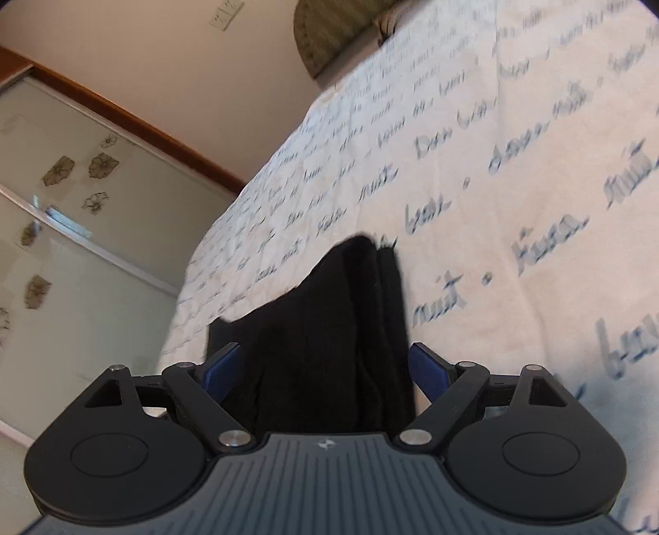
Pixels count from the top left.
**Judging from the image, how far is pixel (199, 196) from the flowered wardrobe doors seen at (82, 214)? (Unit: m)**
A straight line from pixel (199, 196) to the flowered wardrobe doors seen at (82, 214) would be 0.647 m long.

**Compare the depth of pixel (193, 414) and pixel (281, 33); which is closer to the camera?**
Of pixel (193, 414) and pixel (281, 33), the one in front from the camera's view is pixel (193, 414).

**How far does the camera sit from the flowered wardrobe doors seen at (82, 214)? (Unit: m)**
In this image, the depth of the flowered wardrobe doors seen at (82, 214) is roughly 0.975 m.

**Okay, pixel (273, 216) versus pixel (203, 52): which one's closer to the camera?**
Of pixel (273, 216) and pixel (203, 52), the one in front from the camera's view is pixel (273, 216).

